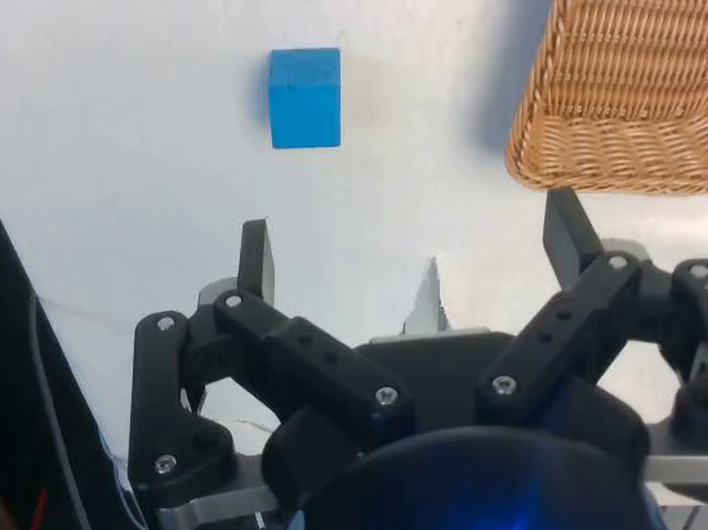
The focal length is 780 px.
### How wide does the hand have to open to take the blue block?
0.050 meters

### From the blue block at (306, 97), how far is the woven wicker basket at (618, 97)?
0.228 meters

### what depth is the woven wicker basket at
0.568 meters

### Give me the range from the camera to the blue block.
0.528 meters

